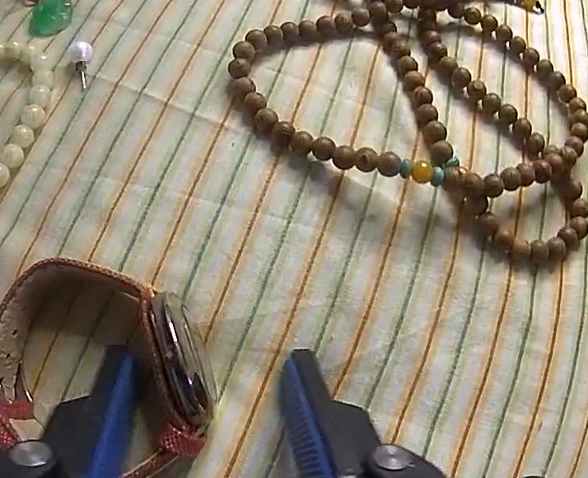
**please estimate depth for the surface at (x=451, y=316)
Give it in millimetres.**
132 mm.

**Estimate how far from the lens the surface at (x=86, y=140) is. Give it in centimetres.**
14.3 cm.

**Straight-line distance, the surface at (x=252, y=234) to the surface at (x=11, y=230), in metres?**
0.071 m.

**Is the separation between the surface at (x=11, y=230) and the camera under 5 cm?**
No.

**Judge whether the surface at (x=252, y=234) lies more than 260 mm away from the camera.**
No.

